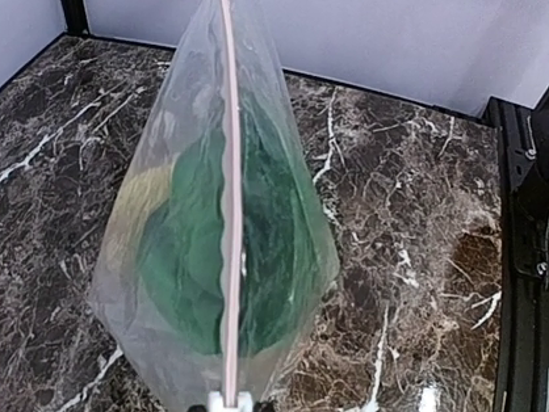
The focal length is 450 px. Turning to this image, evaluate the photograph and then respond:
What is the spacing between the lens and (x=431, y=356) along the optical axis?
1.225ft

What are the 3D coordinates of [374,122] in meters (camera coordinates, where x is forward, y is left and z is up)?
(0.565, -0.130, 0.105)

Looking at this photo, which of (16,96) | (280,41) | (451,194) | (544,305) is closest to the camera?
(544,305)

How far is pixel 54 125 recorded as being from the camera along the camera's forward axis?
0.529 meters

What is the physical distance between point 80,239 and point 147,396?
179 millimetres

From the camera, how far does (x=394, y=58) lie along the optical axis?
0.642 metres

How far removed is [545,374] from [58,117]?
636mm

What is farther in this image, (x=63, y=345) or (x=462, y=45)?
(x=462, y=45)

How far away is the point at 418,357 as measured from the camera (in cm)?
37.2

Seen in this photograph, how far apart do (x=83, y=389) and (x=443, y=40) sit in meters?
0.620

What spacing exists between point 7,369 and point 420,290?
0.388 meters

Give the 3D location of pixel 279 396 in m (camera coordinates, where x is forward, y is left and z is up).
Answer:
(0.345, -0.006, -0.155)

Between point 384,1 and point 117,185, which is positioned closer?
point 117,185

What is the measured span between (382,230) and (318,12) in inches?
13.83

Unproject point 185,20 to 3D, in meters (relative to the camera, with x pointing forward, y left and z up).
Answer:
(0.688, 0.142, 0.306)

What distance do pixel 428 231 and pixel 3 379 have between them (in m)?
0.438

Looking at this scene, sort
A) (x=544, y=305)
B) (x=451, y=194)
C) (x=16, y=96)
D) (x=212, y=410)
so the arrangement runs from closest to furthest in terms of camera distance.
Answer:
(x=212, y=410), (x=544, y=305), (x=451, y=194), (x=16, y=96)

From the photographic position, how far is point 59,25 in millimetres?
697

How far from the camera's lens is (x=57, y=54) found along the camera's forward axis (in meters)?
0.634

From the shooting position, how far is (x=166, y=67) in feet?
2.020

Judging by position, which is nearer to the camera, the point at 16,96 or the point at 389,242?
the point at 389,242

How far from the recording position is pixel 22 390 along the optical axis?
0.322m

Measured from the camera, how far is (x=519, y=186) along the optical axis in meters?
0.476
